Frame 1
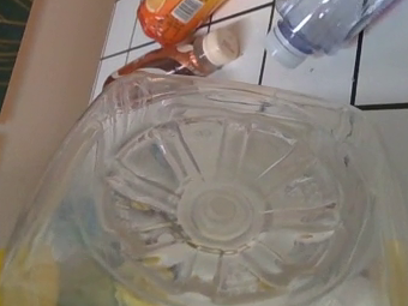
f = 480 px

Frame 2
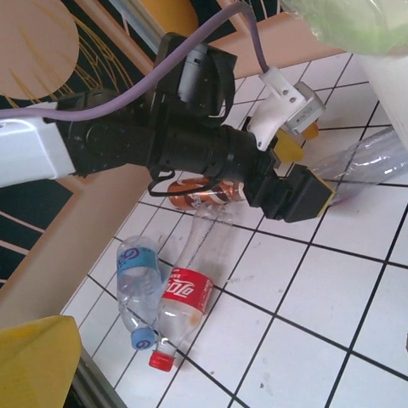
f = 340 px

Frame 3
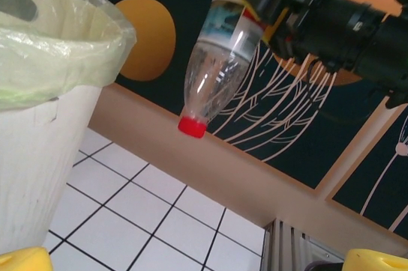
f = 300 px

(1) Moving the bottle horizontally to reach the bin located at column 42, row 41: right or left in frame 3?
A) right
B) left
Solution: B) left
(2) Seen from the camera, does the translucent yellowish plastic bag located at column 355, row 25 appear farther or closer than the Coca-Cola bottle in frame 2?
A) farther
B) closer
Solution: B) closer
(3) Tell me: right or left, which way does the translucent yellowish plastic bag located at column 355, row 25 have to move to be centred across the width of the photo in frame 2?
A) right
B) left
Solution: B) left
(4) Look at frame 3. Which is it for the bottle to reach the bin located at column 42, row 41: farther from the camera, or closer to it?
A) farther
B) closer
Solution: B) closer
